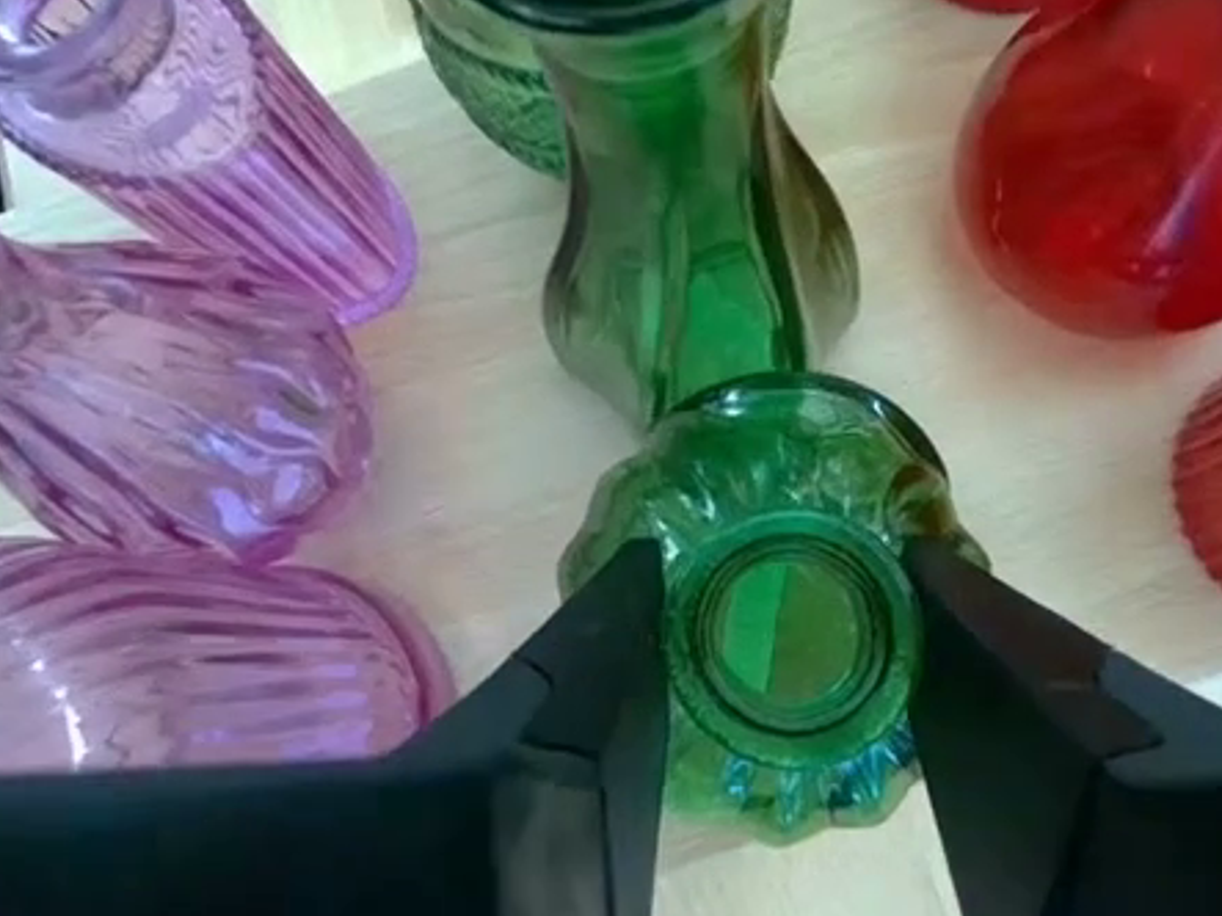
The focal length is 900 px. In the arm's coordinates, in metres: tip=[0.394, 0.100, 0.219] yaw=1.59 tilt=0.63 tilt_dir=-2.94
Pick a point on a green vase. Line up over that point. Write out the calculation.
Green vase: at (787, 635)
Where the gripper would land: (768, 591)
Offset right in the image ≈ 0.003 m
Offset up in the image ≈ -0.006 m
Image right, in the arm's axes = (cos(yaw), sin(yaw)) = (cos(1.59), sin(1.59)) = (-0.019, 1.000)
Image up, in the arm's axes = (-sin(yaw), cos(yaw)) = (-1.000, -0.019)
Move = offset right · image right + offset up · image up = 0.003 · (-0.019, 1.000) + (-0.006) · (-1.000, -0.019) = (0.006, 0.003) m
Target = tip + move = (0.394, 0.100) + (0.006, 0.003) = (0.400, 0.103) m
Length of the move = √(0.006² + 0.003²) = 0.007 m
Lined up before moving (within 0.02 m)? 0.007 < 0.02, so yes
